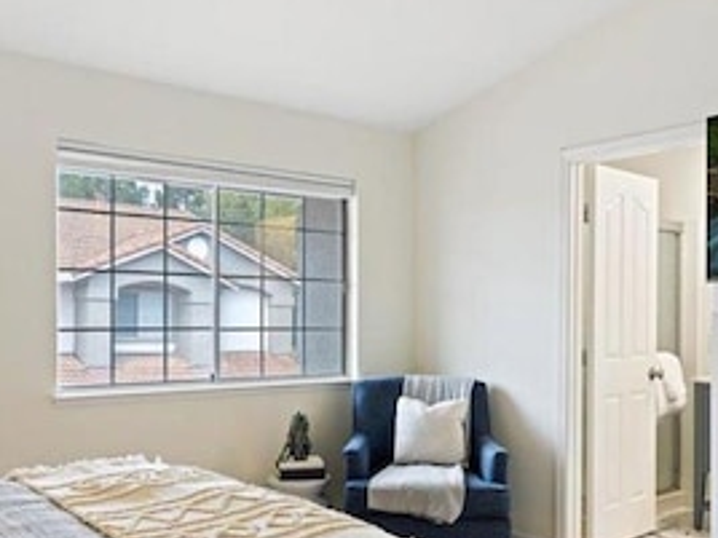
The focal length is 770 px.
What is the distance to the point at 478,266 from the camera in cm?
443

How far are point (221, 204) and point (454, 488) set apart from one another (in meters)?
1.89

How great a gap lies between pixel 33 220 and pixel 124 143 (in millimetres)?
589

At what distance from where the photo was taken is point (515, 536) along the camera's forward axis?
13.8ft

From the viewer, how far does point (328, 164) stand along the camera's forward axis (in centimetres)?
442

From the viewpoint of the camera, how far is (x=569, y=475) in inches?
156

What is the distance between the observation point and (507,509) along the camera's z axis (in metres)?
3.60

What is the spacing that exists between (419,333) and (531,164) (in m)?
1.22

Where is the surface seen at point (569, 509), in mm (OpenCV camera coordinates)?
(1047, 1231, 3969)

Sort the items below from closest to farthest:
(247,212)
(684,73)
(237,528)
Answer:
(237,528)
(684,73)
(247,212)

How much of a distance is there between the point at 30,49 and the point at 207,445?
6.79 ft

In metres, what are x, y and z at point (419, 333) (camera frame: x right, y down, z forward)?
(0.35, 0.40, 4.75)

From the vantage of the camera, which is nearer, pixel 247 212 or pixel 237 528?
pixel 237 528

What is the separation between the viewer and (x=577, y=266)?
13.2 feet

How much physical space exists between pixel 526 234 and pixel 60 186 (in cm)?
238

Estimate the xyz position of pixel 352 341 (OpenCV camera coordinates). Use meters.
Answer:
(-0.06, 0.43, 4.53)

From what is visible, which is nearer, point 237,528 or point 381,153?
point 237,528

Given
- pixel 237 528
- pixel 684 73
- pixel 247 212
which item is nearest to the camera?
pixel 237 528

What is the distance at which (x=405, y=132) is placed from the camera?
4.81m

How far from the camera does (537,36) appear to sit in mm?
3949

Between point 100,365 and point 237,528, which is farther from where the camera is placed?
point 100,365

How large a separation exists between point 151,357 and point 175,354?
0.14 meters

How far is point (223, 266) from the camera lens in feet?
13.6
